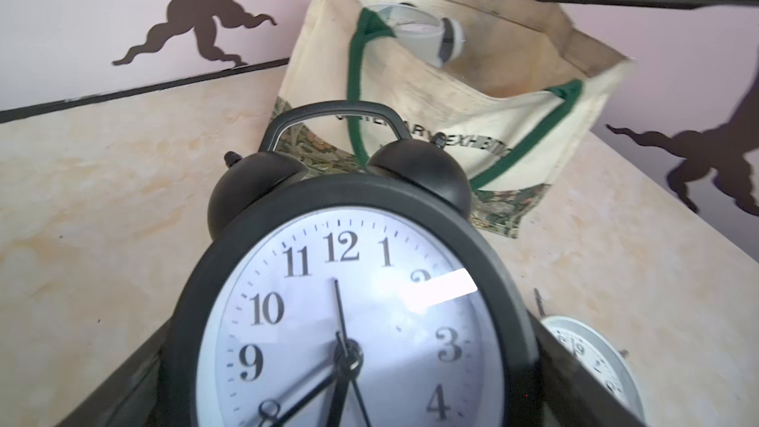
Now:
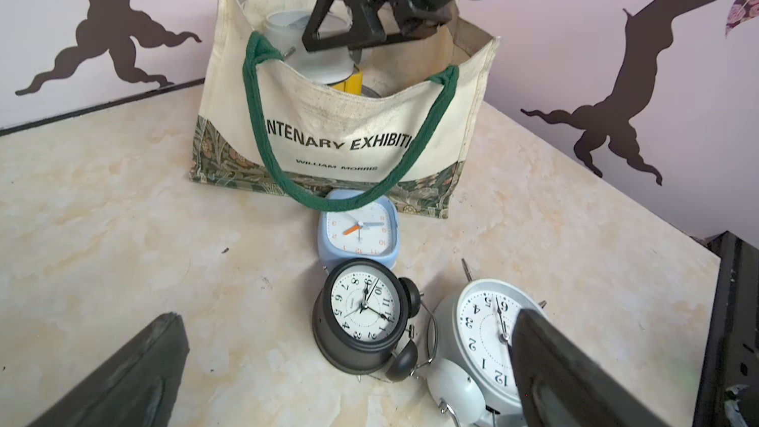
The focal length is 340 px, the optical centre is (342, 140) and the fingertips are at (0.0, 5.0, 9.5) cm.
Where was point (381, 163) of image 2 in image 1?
[467, 165]
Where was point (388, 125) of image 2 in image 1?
[487, 128]
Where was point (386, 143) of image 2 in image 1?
[479, 146]
